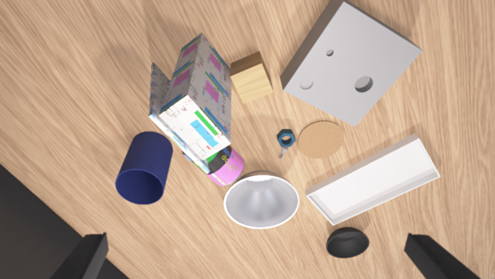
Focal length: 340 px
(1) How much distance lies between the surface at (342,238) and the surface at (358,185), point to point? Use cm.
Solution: 18.2
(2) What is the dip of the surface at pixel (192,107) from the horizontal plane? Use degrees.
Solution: 1
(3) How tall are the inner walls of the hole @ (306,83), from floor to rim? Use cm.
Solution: 0.3
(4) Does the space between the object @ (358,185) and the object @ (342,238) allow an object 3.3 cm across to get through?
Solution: no
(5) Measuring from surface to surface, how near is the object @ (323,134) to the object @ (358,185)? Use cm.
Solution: 5.5
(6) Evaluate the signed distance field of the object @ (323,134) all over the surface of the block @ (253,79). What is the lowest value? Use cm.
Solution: 12.6
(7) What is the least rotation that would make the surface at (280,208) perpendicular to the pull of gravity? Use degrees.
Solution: 57
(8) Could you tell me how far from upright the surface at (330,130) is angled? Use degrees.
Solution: 90
